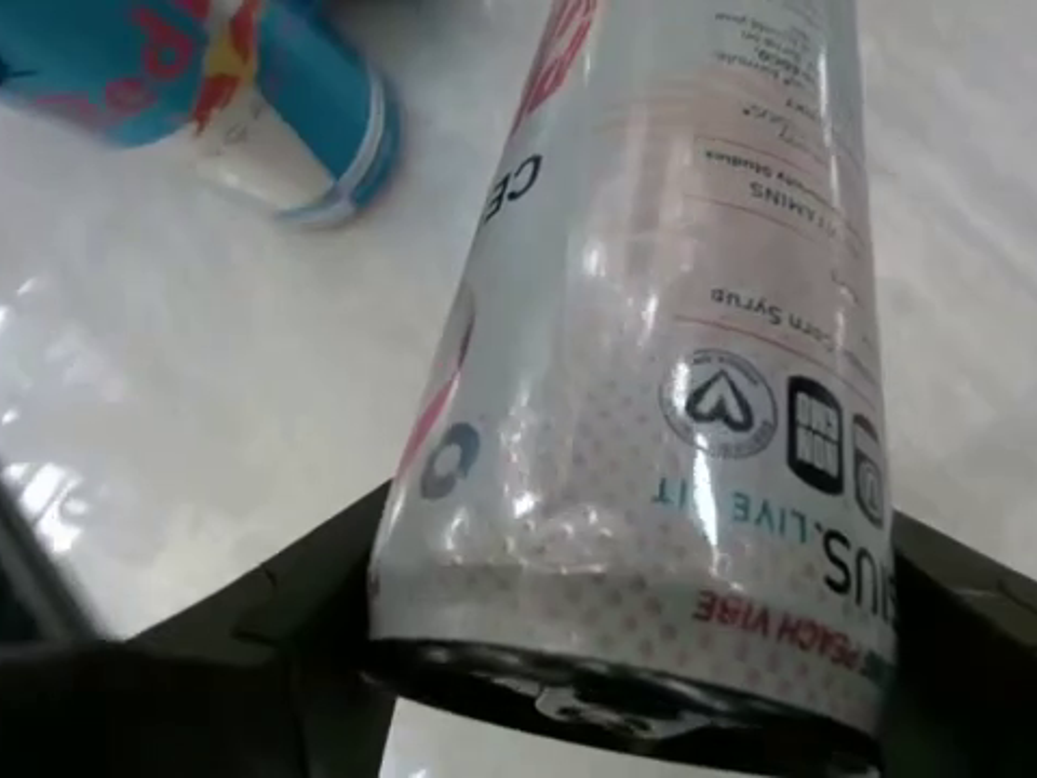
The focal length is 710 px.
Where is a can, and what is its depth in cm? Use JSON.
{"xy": [634, 584], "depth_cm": 6.0}
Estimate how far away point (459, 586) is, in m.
0.063
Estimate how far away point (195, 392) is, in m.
0.219
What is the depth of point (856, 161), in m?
0.088
